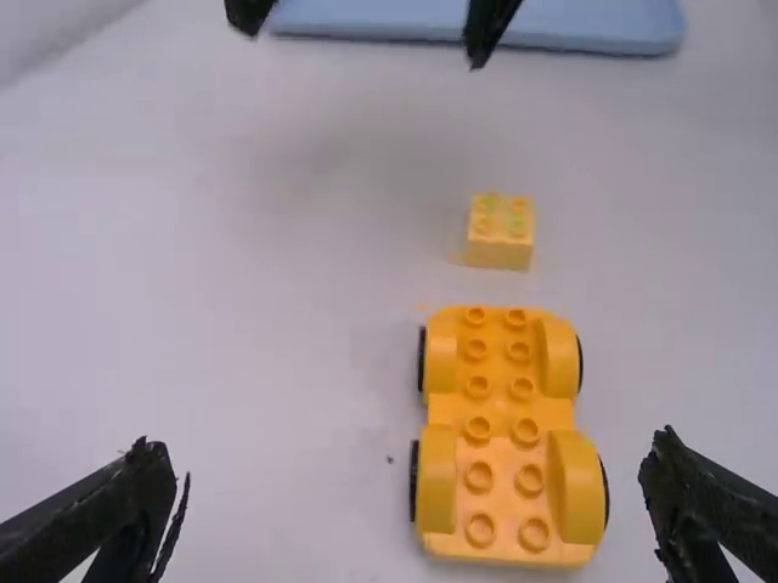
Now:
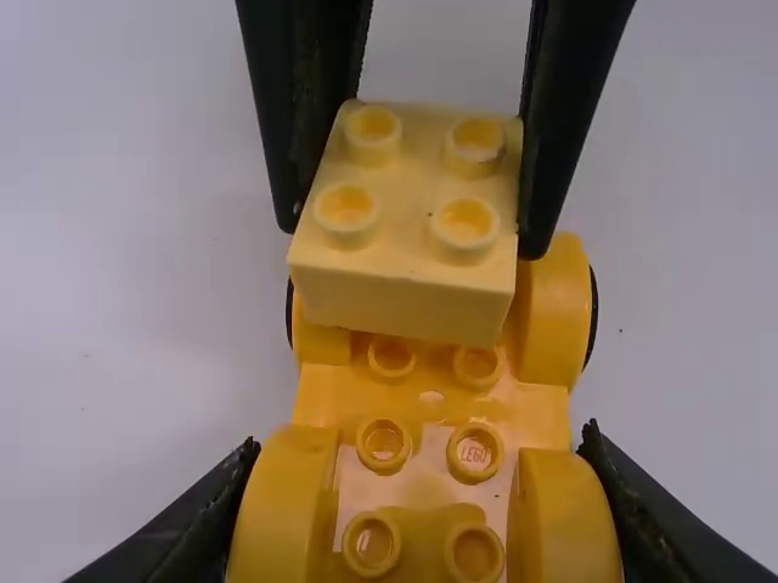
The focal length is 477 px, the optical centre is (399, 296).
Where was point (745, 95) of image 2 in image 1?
[690, 244]
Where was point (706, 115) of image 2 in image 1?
[661, 254]
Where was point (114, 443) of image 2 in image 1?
[283, 393]
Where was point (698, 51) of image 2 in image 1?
[664, 213]
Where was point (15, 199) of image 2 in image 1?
[235, 259]
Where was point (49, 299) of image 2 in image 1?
[251, 314]
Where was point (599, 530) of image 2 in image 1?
on the gripper
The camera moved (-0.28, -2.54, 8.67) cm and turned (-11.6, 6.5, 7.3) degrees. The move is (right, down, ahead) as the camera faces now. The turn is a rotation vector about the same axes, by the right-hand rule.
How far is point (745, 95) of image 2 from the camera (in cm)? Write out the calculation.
In image 1: (690, 244)
Lens distortion: small
Corrected for the turn = (690, 244) rotated by (11.6, -6.5, -7.3) degrees = (618, 116)
Shift in x = 618 - 745 = -127 px
Pixels from centre = 618 - 399 = 219 px
Depth = (focal length × move right - pixels from centre × move ahead) / shift = (477 × (-0.28) - 219 × 8.67) / (-127) = (-133.56 - 1898.73) / (-127) = -2032.29 / (-127) = 16.0 cm
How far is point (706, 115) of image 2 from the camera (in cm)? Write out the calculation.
In image 1: (661, 254)
Lens distortion: small
Corrected for the turn = (661, 254) rotated by (11.6, -6.5, -7.3) degrees = (591, 129)
Shift in x = 591 - 706 = -115 px
Pixels from centre = 591 - 399 = 192 px
Depth = (focal length × move right - pixels from centre × move ahead) / shift = (477 × (-0.28) - 192 × 8.67) / (-115) = (-133.56 - 1664.64) / (-115) = -1798.2 / (-115) = 15.6 cm
